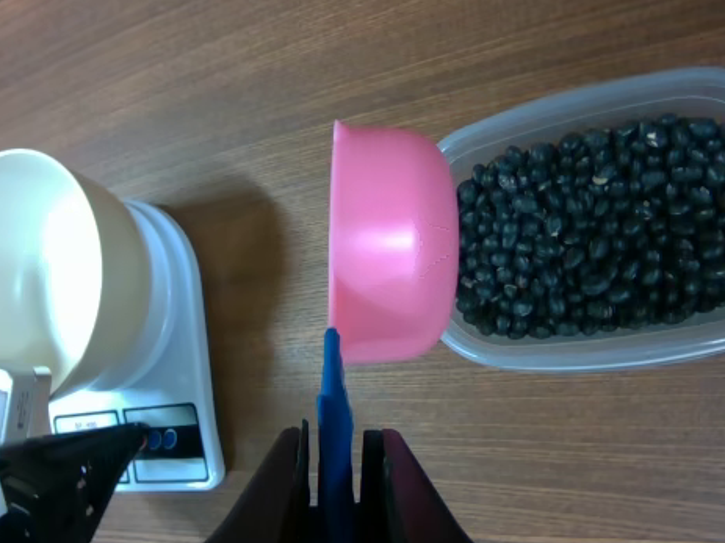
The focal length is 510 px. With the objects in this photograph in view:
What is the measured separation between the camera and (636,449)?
273mm

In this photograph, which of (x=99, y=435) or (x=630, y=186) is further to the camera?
(x=99, y=435)

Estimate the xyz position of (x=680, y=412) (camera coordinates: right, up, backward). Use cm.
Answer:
(16.5, -7.3, -26.8)

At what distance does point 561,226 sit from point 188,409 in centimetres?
26.6

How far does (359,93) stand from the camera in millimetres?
347

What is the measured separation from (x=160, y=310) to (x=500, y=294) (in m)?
0.224

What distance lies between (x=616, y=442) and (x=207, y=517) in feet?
0.908

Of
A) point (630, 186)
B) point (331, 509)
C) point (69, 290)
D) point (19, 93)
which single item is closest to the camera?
point (331, 509)

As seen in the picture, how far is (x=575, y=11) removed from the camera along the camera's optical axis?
0.989ft

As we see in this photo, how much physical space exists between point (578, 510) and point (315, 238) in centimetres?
22.6

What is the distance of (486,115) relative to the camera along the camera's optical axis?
0.315 meters

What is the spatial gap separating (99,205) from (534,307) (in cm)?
24.9

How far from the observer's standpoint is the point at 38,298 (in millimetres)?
377

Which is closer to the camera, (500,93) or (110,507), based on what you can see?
(500,93)

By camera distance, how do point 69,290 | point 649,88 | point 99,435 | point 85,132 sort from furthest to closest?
point 85,132
point 69,290
point 99,435
point 649,88

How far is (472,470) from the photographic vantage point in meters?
0.302

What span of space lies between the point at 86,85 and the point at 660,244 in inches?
18.17

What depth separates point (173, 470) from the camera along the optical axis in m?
0.354

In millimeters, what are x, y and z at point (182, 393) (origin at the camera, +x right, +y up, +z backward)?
(-126, -85, -350)

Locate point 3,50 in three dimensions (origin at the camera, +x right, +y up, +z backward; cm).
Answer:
(-35.9, 22.1, -48.8)

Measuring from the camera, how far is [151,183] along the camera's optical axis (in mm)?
406

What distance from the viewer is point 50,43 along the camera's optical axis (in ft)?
1.519

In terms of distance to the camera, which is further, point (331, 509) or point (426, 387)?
point (426, 387)
